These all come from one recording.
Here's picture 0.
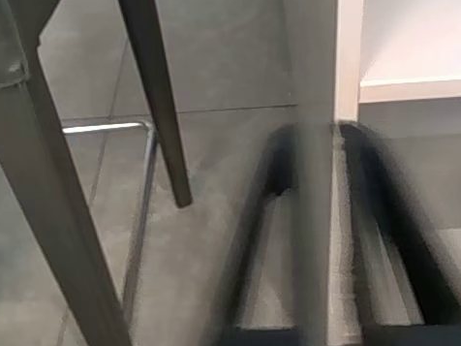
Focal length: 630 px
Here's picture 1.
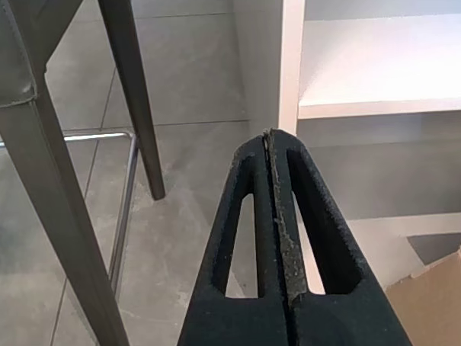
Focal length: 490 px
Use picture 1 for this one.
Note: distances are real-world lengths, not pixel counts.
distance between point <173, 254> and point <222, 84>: 55 cm.
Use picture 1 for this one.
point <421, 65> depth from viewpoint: 50 cm.
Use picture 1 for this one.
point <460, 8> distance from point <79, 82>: 102 cm.
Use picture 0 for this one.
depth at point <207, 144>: 112 cm.
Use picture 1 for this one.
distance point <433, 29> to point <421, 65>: 8 cm.
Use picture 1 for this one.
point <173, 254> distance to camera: 90 cm.
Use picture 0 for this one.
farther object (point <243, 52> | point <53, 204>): Point <243, 52>.
